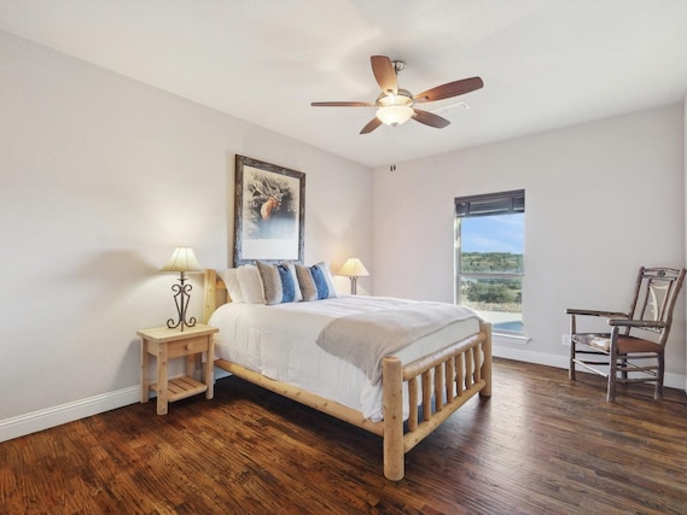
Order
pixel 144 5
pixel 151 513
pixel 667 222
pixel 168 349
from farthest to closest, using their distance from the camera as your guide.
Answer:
pixel 667 222
pixel 168 349
pixel 144 5
pixel 151 513

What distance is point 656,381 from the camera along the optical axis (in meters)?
2.82

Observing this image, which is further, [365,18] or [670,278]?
[670,278]

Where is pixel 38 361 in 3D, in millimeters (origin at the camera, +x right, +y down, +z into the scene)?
(-2101, 714, 2379)

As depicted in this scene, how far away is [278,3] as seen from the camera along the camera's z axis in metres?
1.95

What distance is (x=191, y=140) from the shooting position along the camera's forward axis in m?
3.18

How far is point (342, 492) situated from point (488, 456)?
3.04 feet

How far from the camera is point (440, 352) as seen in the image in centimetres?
230

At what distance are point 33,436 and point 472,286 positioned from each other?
14.5ft

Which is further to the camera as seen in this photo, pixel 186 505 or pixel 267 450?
pixel 267 450

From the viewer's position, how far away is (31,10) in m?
2.05

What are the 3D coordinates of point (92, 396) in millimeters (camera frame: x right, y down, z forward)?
(-1899, 1050, 2611)

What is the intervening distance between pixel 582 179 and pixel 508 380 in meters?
2.25

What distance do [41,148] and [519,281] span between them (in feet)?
15.3

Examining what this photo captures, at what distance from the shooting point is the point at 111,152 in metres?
2.70

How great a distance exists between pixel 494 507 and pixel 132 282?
9.48 feet

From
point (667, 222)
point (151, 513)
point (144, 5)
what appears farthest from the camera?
point (667, 222)

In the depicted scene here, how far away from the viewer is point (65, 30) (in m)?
2.23

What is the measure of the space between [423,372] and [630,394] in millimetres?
2268

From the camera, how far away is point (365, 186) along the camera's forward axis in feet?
17.2

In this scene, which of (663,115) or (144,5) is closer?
(144,5)

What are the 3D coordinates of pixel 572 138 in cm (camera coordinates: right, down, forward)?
(246, -128, 366)

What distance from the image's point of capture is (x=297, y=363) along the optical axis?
7.78 feet
